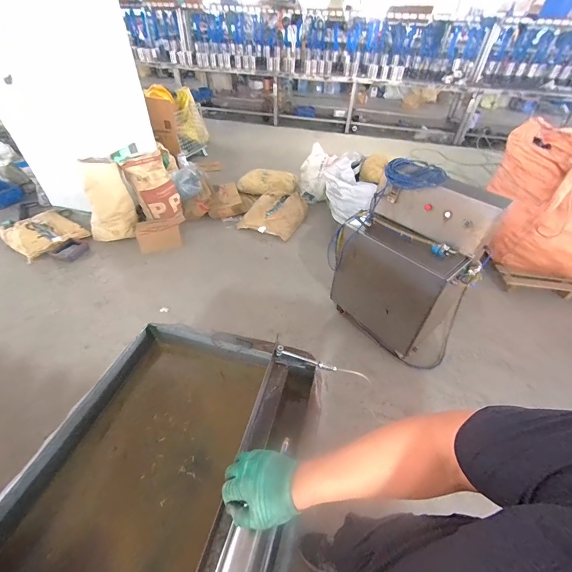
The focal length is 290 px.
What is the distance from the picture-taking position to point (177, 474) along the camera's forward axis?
2.602 ft

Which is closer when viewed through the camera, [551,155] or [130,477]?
[130,477]

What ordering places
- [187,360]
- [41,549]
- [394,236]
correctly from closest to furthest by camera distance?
[41,549] < [187,360] < [394,236]

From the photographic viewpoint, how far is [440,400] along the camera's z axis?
64.76 inches

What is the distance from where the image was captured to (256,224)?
2.88 m

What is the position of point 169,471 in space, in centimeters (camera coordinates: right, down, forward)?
(-32.6, 51.7, 79.9)

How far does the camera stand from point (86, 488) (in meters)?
0.74

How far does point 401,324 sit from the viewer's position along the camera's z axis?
1680 millimetres

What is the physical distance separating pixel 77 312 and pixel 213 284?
967 millimetres

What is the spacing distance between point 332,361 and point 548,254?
1905 mm

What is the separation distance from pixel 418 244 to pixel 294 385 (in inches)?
38.41

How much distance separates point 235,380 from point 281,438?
230 millimetres

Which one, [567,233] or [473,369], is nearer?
[473,369]

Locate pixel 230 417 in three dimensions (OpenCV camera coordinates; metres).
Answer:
(-0.173, 0.410, 0.895)

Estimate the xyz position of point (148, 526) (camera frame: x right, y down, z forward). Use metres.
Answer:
(-0.342, 0.599, 0.713)

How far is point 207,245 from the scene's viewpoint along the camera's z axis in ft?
8.88

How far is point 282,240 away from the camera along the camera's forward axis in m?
2.76

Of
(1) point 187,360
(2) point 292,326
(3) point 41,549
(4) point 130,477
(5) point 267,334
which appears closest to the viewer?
(3) point 41,549

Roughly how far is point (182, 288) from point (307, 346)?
1.12m

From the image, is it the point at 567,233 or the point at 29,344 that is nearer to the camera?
the point at 29,344

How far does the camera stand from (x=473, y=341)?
1.92m

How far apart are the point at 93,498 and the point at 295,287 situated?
1.84 meters

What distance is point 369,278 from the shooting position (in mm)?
1692
